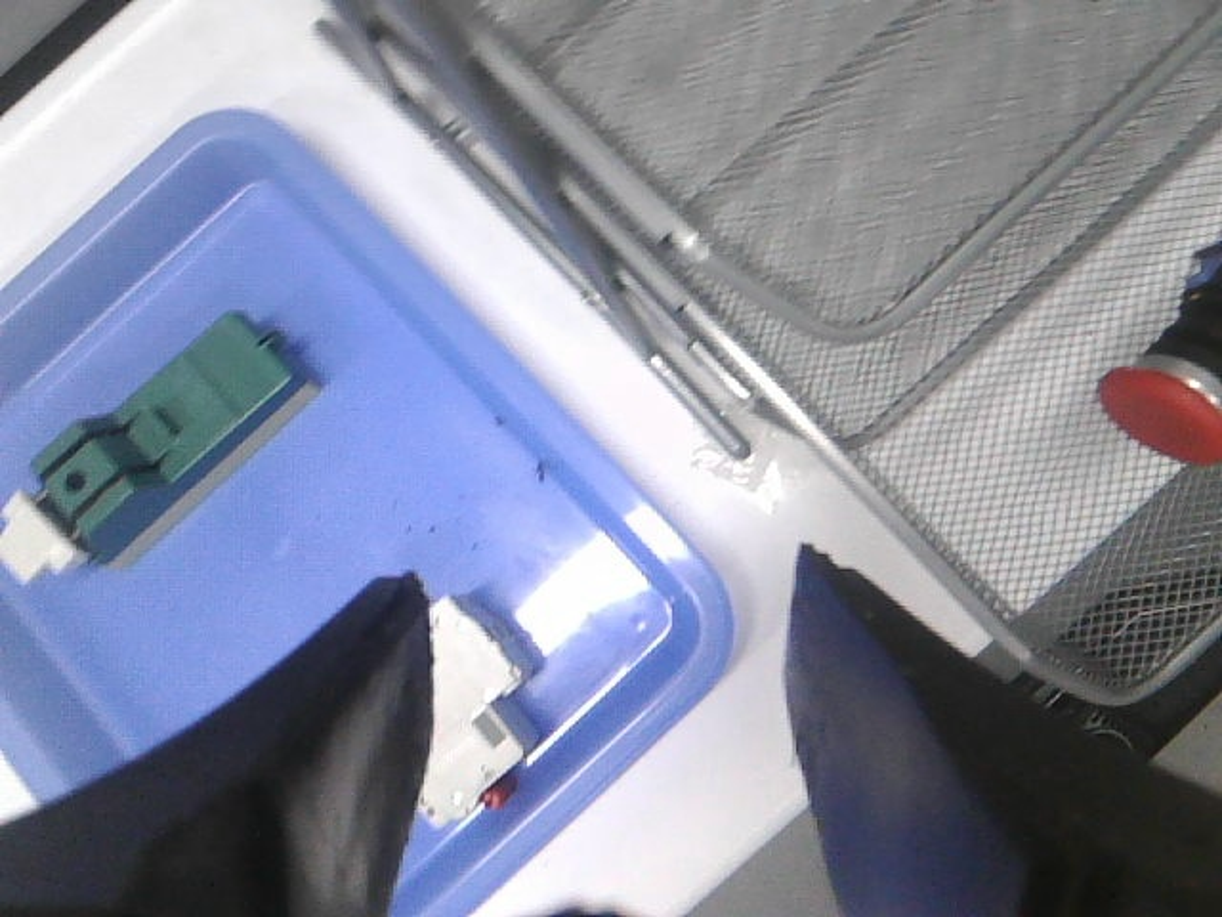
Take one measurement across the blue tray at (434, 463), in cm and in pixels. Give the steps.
Actual span ≈ 25.7 cm
Edges: (36, 791), (503, 349)
Span in the image = √((503 - 36)² + (791 - 349)²) = 643 px
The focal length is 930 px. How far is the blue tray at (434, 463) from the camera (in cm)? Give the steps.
Distance from the camera = focal length · actual span / span in the image = 930 · 25.7 / 643 = 37.2 cm
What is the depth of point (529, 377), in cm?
37.8
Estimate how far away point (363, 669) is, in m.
0.093
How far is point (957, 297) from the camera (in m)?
0.394
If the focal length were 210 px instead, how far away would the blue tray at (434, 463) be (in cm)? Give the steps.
Distance from the camera = focal length · actual span / span in the image = 210 · 25.7 / 643 = 8.4 cm
